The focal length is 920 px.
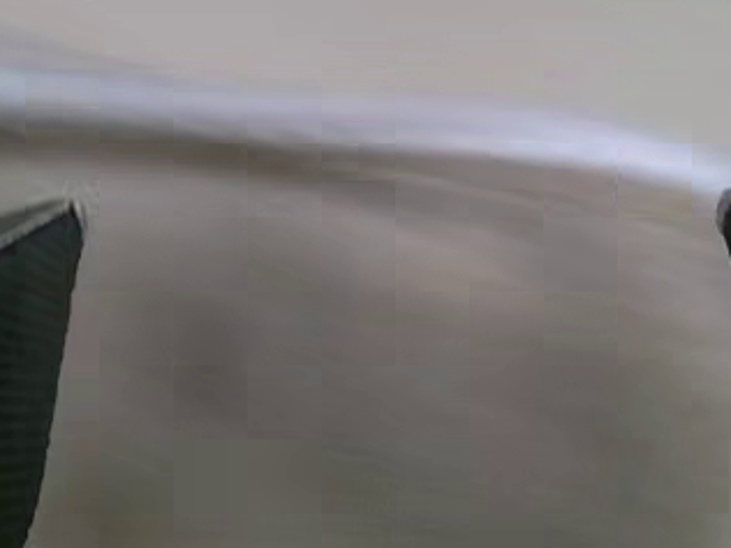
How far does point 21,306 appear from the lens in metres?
0.08

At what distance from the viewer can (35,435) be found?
0.282ft

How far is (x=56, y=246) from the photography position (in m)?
0.09

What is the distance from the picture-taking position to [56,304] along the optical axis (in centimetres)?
9.3

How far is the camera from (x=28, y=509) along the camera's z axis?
0.08 meters
